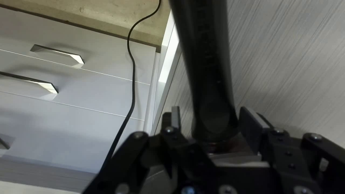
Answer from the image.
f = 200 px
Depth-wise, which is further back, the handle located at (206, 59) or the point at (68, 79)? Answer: the point at (68, 79)
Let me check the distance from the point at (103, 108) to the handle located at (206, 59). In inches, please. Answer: around 17.5 inches
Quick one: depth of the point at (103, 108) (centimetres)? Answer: around 52.6 centimetres
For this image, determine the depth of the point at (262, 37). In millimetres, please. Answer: around 183 millimetres
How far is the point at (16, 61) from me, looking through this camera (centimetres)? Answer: around 59.3 centimetres
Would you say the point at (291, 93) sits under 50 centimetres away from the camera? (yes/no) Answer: yes
